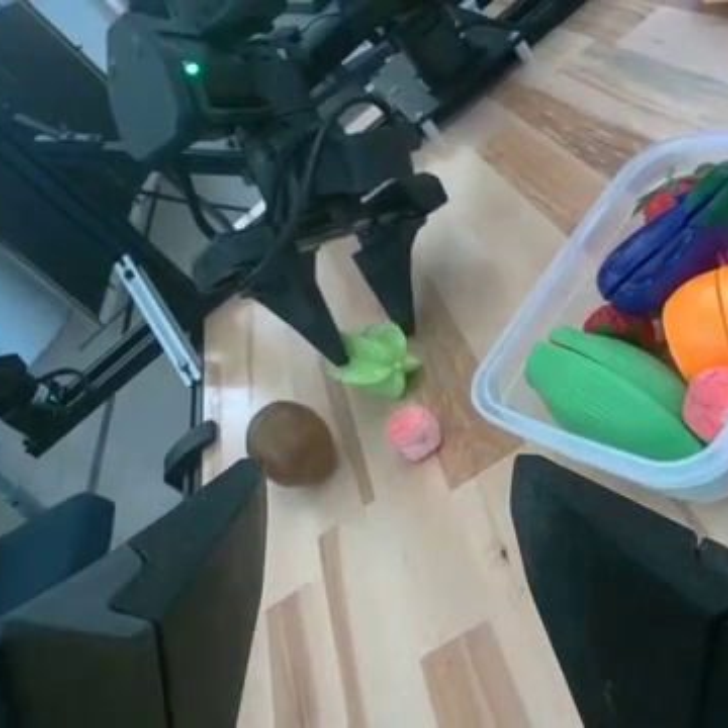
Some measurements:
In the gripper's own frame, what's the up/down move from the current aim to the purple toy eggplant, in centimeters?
up: 0.6
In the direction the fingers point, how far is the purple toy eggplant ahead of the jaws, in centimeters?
17.7
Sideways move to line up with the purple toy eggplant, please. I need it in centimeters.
right: 13.2
